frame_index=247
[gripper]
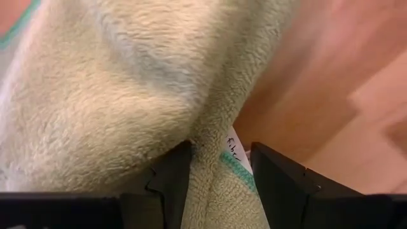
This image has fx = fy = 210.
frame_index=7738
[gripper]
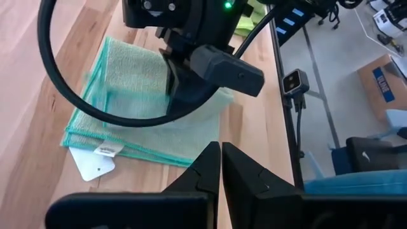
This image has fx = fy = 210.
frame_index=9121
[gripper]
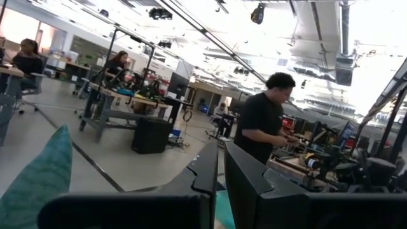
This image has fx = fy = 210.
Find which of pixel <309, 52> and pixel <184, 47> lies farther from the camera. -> pixel <184, 47>
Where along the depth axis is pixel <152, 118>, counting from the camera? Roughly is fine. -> roughly 3947mm
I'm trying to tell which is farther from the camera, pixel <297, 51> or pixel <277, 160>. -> pixel <297, 51>
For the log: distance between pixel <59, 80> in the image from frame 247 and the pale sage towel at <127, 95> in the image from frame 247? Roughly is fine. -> roughly 40mm
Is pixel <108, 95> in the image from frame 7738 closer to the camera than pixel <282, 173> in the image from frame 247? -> no
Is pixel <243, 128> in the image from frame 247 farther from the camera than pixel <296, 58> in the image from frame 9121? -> no
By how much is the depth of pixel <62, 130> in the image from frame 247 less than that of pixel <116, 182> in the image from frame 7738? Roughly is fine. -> 139mm
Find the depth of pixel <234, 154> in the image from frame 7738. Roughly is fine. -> roughly 88mm
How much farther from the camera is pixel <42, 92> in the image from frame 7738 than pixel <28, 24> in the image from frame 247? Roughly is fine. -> 134mm
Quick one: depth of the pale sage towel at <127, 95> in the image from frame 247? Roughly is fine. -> roughly 100mm
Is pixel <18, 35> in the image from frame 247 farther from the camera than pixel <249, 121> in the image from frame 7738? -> no
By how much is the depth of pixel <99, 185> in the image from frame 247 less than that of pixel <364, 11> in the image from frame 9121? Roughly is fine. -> 2791mm
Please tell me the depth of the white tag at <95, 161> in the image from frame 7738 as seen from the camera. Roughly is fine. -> roughly 242mm
